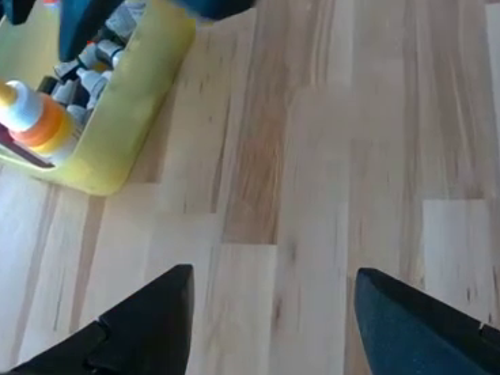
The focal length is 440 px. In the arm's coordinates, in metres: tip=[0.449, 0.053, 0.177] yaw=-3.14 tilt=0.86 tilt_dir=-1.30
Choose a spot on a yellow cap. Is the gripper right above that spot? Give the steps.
Yellow cap: pixel (2, 94)
Going straight down, the gripper lands at: (345, 373)
Gap right in the image: about -0.165 m
Gap up in the image: about 0.140 m
Image right, in the arm's axes = (cos(yaw), sin(yaw)) = (cos(-3.14), sin(-3.14)) = (-1.000, -0.002)
Image up, in the arm's axes = (-sin(yaw), cos(yaw)) = (0.002, -1.000)
Move = gap right * image right + gap up * image up = -0.165 * (-1.000, -0.002) + 0.140 * (0.002, -1.000) = (0.165, -0.140) m
Goal = tip + move = (0.449, 0.053) + (0.165, -0.140) = (0.614, -0.087) m
Distance to move = sqrt(0.165^2 + (-0.140)^2) = 0.216 m
Lined up (within 0.02 m)? 0.216 >= 0.02, so no
